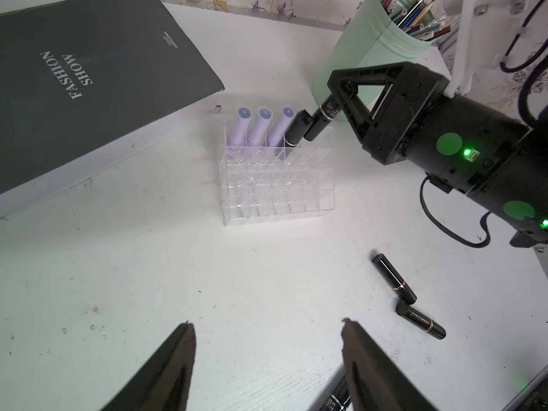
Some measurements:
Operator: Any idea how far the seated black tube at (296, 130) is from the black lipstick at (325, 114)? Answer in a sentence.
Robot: From the seated black tube at (296, 130) to the black lipstick at (325, 114) it is 3.6 cm.
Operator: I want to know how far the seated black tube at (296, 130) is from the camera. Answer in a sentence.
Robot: Measured from the camera, the seated black tube at (296, 130) is 26.7 cm away.
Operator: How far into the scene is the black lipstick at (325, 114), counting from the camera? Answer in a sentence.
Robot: From where the picture was taken, the black lipstick at (325, 114) is about 25.7 cm away.
